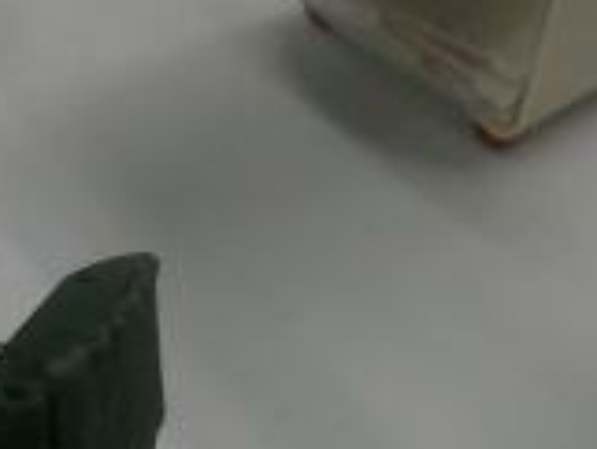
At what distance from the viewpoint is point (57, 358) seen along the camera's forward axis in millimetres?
74

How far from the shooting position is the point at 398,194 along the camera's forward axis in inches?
10.18

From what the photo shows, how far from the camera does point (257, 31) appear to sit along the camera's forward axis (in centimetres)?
31.8

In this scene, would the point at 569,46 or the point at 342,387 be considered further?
the point at 569,46

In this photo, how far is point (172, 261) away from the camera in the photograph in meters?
0.236

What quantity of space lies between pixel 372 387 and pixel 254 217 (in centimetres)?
6.9

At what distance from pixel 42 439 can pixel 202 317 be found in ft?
0.510

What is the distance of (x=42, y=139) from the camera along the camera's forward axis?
27.1cm

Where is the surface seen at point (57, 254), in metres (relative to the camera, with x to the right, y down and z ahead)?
(-0.070, 0.009, 0.237)

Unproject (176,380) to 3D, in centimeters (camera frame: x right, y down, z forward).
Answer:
(-3.2, 4.1, 20.9)

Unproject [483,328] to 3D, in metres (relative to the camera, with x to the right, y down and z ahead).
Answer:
(0.052, 0.029, 0.223)

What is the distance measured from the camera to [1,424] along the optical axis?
6.7 cm

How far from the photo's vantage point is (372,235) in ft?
0.806

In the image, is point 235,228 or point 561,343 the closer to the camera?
point 561,343

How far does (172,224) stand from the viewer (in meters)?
0.246

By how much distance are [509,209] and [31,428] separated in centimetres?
20.9

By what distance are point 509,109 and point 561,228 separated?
41 mm

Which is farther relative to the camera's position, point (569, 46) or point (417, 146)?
point (417, 146)

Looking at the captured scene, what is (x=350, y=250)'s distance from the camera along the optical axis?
0.241 meters

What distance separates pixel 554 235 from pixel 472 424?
0.074 metres

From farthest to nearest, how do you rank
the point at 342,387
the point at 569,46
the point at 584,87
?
the point at 584,87 > the point at 569,46 > the point at 342,387

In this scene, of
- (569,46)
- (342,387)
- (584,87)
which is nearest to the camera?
(342,387)

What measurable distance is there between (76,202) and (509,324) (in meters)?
0.136
